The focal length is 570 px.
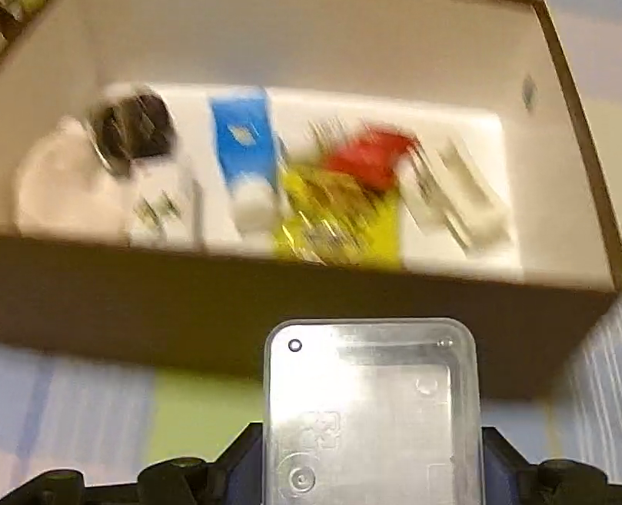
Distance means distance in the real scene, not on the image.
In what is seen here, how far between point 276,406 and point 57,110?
344 mm

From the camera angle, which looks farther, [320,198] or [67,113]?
[67,113]

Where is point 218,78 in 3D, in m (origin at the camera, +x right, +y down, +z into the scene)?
(-0.075, -0.139, 0.439)

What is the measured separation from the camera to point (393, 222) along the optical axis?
1.164ft

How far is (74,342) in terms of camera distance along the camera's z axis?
11.40 inches

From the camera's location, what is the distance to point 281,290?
0.226m

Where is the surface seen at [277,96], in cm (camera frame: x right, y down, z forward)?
(-2.8, -12.3, 44.3)

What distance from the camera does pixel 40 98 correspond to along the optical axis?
358 mm

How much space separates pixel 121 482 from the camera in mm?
264

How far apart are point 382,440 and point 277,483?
26 mm

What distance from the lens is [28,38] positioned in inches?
12.97

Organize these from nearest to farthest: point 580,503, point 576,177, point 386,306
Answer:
1. point 580,503
2. point 386,306
3. point 576,177

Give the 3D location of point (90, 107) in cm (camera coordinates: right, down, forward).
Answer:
(-18.2, -12.0, 43.7)

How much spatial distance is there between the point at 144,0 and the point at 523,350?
0.348m

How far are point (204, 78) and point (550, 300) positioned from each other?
1.084 ft

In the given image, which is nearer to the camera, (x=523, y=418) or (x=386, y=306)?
(x=386, y=306)

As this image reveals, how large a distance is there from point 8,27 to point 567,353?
1.194m

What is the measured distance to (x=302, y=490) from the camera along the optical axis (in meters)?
0.119

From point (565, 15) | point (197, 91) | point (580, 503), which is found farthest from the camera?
point (565, 15)

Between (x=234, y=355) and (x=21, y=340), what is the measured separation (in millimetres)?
133

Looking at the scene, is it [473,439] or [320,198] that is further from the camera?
[320,198]

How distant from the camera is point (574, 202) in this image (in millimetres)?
265

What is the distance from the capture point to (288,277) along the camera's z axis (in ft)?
0.717
